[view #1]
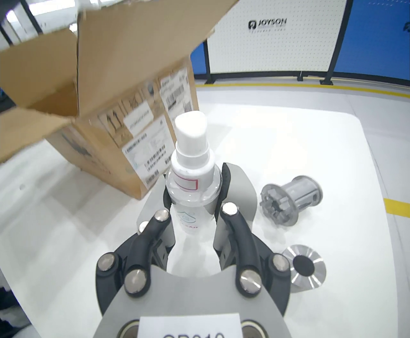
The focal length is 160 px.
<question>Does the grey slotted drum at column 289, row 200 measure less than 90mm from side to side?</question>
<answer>Yes.</answer>
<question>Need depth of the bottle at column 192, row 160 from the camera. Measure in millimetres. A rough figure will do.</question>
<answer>78mm.</answer>
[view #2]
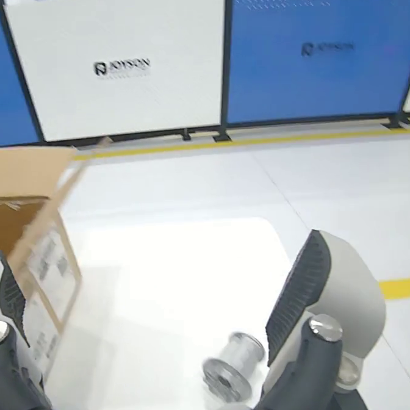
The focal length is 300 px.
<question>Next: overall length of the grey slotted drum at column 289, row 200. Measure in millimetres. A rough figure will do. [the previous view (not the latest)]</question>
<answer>79mm.</answer>
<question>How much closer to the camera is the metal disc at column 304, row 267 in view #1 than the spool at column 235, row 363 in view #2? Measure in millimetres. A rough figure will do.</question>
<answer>176mm.</answer>
